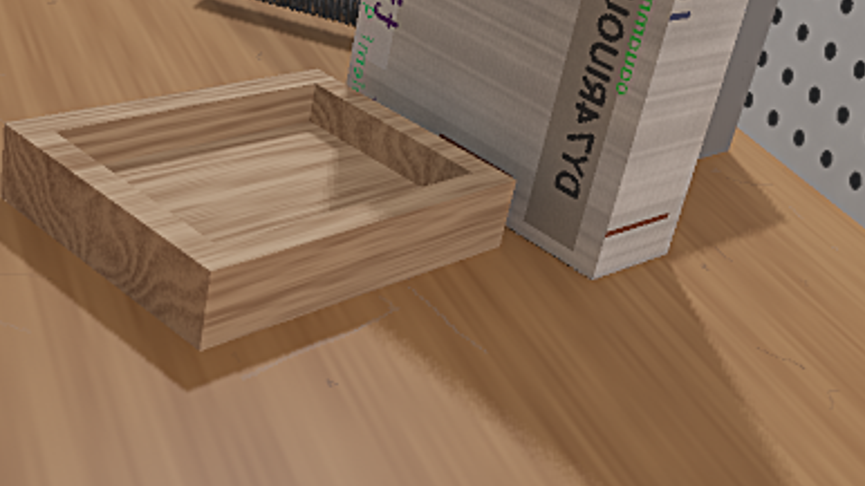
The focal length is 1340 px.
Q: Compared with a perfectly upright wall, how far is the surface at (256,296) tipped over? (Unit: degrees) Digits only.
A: 0
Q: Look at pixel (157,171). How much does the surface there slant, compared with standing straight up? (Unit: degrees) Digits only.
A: 90
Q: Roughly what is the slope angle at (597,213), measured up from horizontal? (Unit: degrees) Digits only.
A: 90
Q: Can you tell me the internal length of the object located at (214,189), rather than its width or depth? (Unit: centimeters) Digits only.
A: 6.9
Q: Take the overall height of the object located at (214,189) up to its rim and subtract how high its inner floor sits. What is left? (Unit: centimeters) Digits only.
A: 1.0
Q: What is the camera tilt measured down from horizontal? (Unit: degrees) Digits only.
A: 27
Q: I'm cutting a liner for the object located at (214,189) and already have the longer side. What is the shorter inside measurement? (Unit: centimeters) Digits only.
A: 5.0
